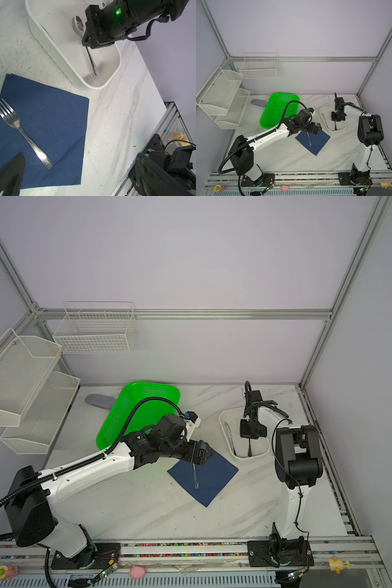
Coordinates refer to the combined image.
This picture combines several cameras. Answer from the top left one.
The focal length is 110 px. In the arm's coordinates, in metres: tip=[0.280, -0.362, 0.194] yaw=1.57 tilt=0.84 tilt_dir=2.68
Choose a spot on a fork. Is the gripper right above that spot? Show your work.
Fork: pixel (22, 130)
Where the gripper would land: (45, 141)
Gap right in the picture: about -0.048 m
Gap up in the picture: about 0.021 m
Picture right, in the arm's axes = (cos(yaw), sin(yaw)) = (cos(1.57), sin(1.57)) = (0.001, 1.000)
Picture up, in the arm's axes = (-sin(yaw), cos(yaw)) = (-1.000, 0.001)
Move = gap right * picture right + gap up * picture up = -0.048 * (0.001, 1.000) + 0.021 * (-1.000, 0.001) = (-0.021, -0.048) m
Goal = tip + move = (0.280, -0.362) + (-0.021, -0.048) = (0.259, -0.410) m
Distance to move = sqrt((-0.021)^2 + (-0.048)^2) = 0.052 m
Lined up (within 0.02 m)? 0.052 >= 0.02, so no
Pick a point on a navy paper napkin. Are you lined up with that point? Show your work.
Navy paper napkin: pixel (56, 119)
Where the gripper would land: (45, 141)
Gap right in the picture: about 0.022 m
Gap up in the picture: about 0.046 m
Picture right, in the arm's axes = (cos(yaw), sin(yaw)) = (cos(1.57), sin(1.57)) = (0.001, 1.000)
Picture up, in the arm's axes = (-sin(yaw), cos(yaw)) = (-1.000, 0.001)
Move = gap right * picture right + gap up * picture up = 0.022 * (0.001, 1.000) + 0.046 * (-1.000, 0.001) = (-0.046, 0.022) m
Goal = tip + move = (0.280, -0.362) + (-0.046, 0.022) = (0.234, -0.340) m
Distance to move = sqrt((-0.046)^2 + 0.022^2) = 0.051 m
Lined up (within 0.02 m)? 0.051 >= 0.02, so no
